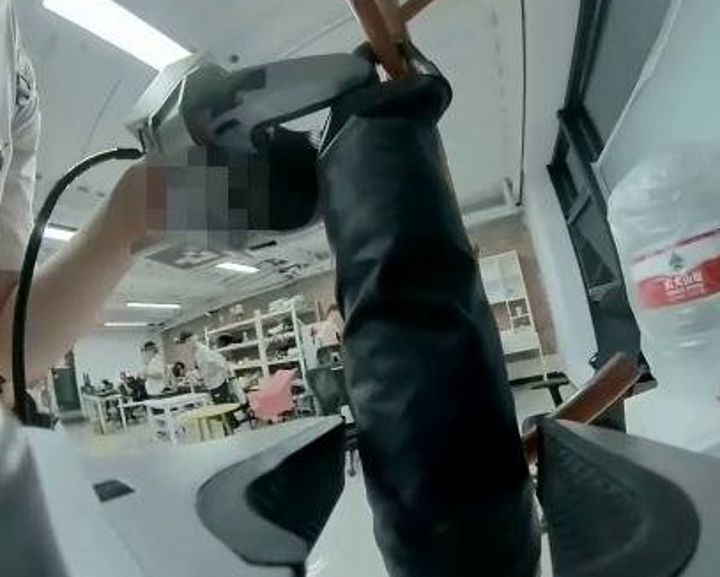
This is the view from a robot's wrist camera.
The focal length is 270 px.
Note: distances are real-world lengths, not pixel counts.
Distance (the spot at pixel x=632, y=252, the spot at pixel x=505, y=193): 3.69 metres
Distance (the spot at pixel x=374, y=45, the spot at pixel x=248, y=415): 5.41 metres
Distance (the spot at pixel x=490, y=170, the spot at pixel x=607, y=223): 1.98 metres
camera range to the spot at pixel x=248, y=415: 4.56 metres
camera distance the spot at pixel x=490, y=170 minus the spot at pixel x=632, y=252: 2.68 metres
